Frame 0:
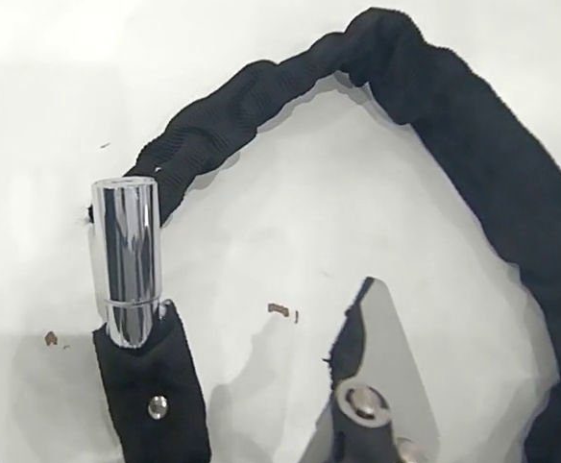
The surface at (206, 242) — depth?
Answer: 0.170 m.
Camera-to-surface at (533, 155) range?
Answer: 0.196 m.
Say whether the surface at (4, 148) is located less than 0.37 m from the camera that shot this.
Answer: Yes.
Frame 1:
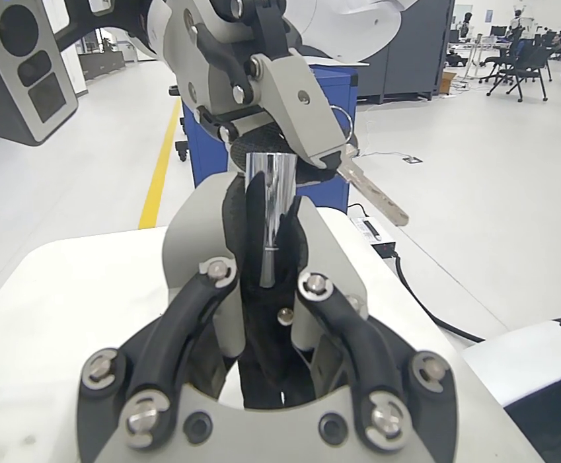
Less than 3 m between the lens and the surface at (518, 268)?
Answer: Yes.
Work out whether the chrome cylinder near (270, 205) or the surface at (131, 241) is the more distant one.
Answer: The surface at (131, 241).
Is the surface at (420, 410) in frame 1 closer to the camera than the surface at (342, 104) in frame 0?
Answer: Yes.
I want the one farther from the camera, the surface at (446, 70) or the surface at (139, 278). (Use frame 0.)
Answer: The surface at (446, 70).
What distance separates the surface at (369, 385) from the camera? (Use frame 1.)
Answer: 0.067 m.
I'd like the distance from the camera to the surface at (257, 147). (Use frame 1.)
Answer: 0.141 m.
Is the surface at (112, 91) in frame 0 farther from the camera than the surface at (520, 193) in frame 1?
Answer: No.
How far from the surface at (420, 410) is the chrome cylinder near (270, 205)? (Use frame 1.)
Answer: 0.075 m.
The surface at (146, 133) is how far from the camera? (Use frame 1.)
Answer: 3.427 m.
